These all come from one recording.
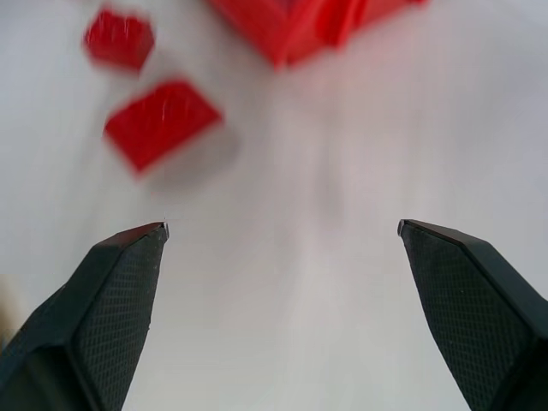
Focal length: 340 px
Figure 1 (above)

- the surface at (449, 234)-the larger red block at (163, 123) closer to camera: surface at (449, 234)
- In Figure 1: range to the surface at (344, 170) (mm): 202
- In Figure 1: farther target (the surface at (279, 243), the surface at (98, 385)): surface at (279, 243)
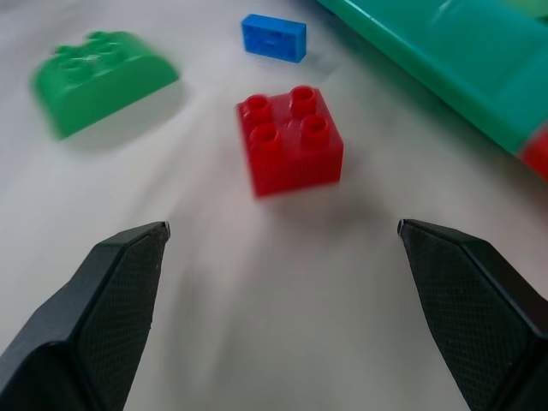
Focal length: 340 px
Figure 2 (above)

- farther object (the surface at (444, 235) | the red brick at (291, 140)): red brick at (291, 140)
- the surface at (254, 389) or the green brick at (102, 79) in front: surface at (254, 389)
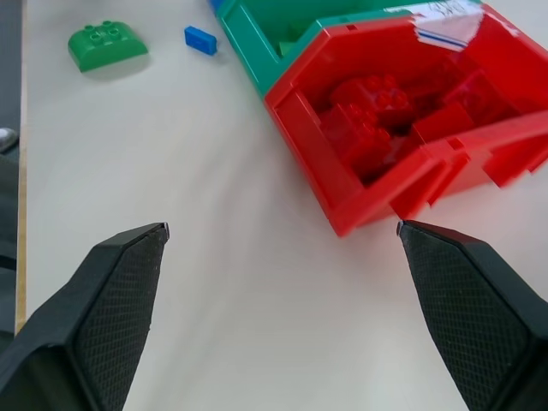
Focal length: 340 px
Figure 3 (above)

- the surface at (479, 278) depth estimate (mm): 67
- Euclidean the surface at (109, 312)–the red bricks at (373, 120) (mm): 186
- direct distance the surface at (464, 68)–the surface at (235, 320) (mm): 246
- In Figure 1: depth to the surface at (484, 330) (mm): 65
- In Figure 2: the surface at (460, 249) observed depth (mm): 73
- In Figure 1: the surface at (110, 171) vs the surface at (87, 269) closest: surface at (87, 269)
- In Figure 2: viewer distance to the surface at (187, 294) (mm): 103
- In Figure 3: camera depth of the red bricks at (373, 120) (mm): 207
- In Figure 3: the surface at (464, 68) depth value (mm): 254
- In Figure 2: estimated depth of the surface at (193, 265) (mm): 108
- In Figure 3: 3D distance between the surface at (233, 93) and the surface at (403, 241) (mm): 232
